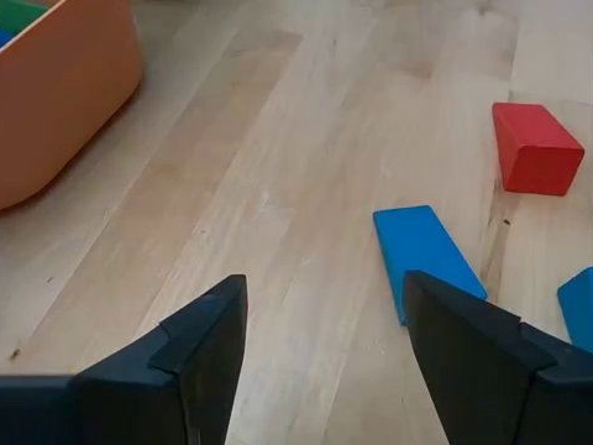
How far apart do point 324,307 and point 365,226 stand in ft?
0.155

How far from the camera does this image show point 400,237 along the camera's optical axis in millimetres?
186

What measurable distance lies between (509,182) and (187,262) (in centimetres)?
16.8

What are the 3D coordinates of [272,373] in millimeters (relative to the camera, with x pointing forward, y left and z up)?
(168, 10, -64)

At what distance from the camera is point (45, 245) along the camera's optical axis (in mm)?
205

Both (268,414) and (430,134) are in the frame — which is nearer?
(268,414)

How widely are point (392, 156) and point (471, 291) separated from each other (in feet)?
0.301

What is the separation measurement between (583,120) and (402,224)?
0.445 feet

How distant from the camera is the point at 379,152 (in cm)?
22.8

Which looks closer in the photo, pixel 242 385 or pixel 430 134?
pixel 242 385

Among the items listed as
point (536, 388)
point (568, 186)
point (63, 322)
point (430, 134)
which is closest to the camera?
point (536, 388)

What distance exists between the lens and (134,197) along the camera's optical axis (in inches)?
8.60

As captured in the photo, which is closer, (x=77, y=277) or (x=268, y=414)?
(x=268, y=414)

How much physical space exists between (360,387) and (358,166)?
0.116 meters

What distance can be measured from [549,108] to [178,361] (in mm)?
260

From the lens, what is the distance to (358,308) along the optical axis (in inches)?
7.17

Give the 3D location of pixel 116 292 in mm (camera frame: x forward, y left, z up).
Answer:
(190, 87, -34)

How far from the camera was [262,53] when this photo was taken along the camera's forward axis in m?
0.277

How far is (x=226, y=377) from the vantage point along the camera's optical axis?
3.30 inches

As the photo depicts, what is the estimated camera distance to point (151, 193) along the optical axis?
0.220 metres

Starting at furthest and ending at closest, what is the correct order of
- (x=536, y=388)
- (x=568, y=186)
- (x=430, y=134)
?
(x=430, y=134)
(x=568, y=186)
(x=536, y=388)

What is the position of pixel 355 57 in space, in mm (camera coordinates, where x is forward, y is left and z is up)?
(271, -39, 111)

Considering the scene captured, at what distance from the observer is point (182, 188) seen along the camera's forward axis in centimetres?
22.0
